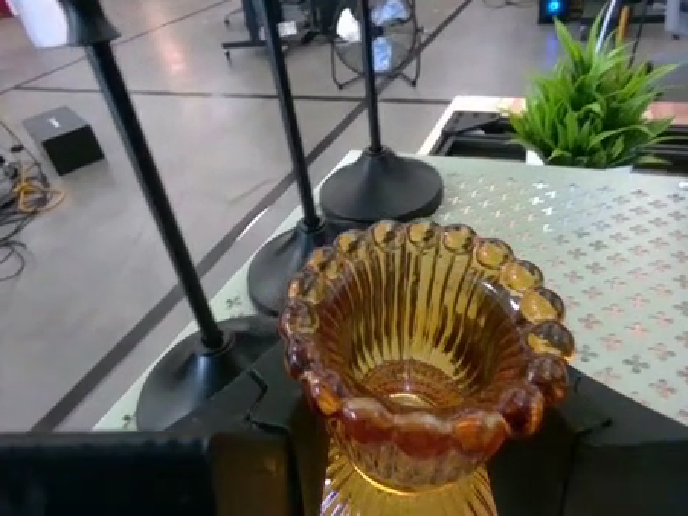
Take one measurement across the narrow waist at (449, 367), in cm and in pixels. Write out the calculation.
Actual span ≈ 4.1 cm
Edge pixels: (289, 367), (568, 367)
Span in pixels = 568 - 289 = 279 px
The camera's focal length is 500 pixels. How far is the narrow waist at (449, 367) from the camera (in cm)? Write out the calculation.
Depth = focal length * actual span / span in pixels = 500 * 4.1 / 279 = 7.3 cm
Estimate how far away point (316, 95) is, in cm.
323.6
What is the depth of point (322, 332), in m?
0.084
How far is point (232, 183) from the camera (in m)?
2.426
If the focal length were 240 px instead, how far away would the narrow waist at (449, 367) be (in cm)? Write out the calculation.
Depth = focal length * actual span / span in pixels = 240 * 4.1 / 279 = 3.5 cm
